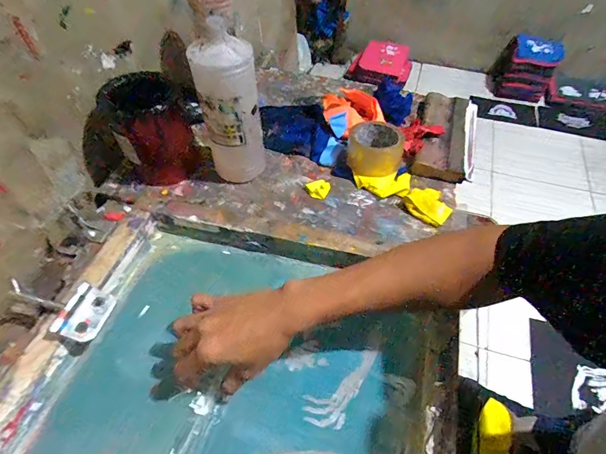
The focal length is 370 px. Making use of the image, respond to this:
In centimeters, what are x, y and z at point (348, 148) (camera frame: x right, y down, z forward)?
(7.9, -13.4, 62.2)

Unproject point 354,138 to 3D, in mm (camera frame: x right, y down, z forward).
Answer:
(89, -150, 619)

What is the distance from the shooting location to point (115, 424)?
0.413 meters

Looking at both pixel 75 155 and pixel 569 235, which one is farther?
pixel 75 155

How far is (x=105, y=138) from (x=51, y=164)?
0.267 ft

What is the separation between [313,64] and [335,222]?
1533 millimetres

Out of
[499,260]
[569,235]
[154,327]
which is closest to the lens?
[569,235]

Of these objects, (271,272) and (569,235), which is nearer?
(569,235)

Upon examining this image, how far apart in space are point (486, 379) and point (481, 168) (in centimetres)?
71.1

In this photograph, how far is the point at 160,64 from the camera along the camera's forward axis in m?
0.653

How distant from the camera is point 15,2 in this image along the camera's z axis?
439 mm

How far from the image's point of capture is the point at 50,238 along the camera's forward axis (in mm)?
552

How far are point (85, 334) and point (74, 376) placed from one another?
0.187 ft

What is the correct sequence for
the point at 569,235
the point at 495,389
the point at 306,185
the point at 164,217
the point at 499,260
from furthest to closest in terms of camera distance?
the point at 495,389 → the point at 306,185 → the point at 164,217 → the point at 499,260 → the point at 569,235

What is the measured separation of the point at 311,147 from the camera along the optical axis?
646 millimetres

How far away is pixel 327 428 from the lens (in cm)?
39.2

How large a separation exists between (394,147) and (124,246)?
1.405 feet

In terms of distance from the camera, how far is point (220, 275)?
519 millimetres

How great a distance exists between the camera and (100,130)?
569 millimetres

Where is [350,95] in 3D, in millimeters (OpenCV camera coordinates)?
(90, -244, 678)

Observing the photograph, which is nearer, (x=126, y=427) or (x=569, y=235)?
(x=569, y=235)

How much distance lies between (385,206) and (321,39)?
1.405 meters

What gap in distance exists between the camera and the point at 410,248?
0.362 m
